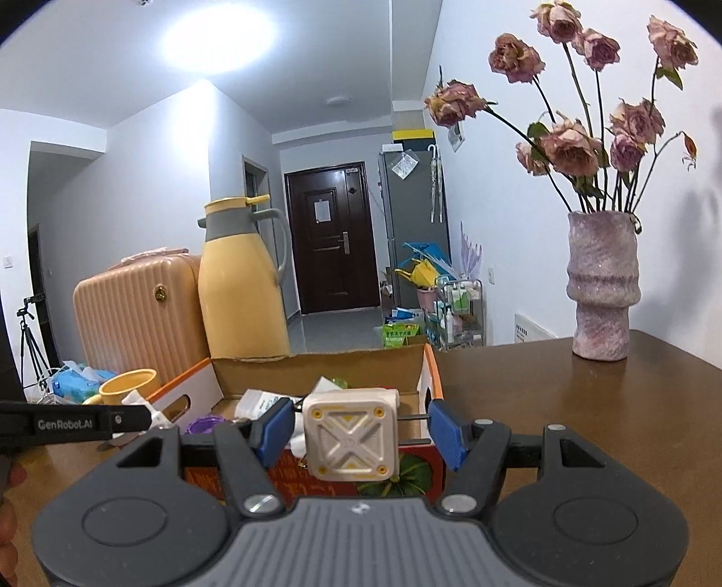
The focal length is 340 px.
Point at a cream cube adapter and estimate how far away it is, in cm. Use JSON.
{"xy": [350, 440], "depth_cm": 12.6}
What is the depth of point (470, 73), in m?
1.37
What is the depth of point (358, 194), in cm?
440.6
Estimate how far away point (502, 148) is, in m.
1.25
